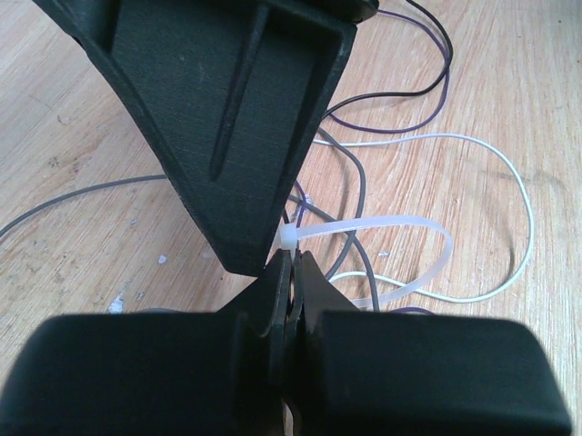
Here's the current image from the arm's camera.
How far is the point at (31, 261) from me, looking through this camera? 8.3 inches, roughly.
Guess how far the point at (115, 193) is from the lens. That's 9.0 inches.
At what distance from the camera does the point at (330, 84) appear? Around 3.7 inches.
